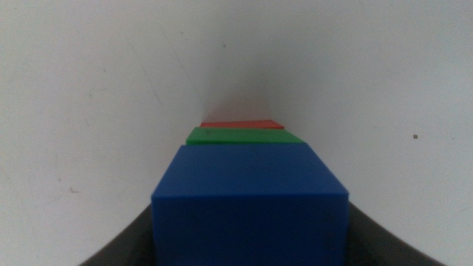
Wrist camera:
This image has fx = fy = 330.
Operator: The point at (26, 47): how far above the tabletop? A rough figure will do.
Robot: 0 cm.
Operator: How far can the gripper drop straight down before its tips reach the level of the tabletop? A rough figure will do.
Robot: 12 cm.
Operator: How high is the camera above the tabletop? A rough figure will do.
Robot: 24 cm.
